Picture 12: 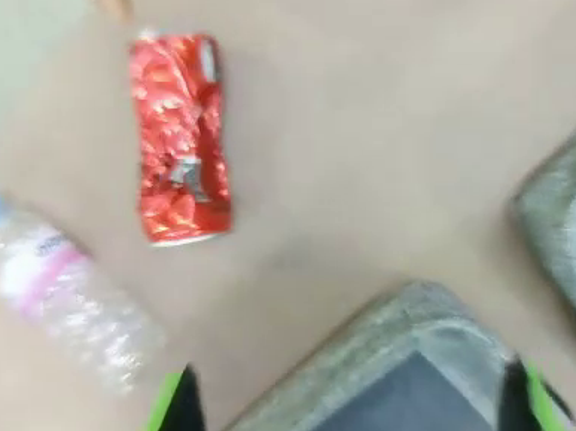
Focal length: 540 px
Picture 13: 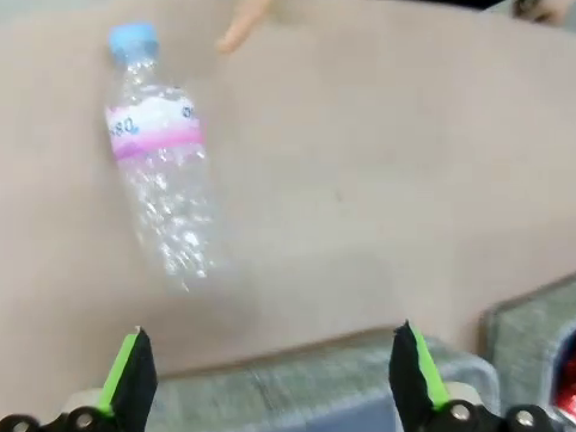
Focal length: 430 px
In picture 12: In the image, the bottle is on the left.
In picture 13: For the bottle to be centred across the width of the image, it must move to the right.
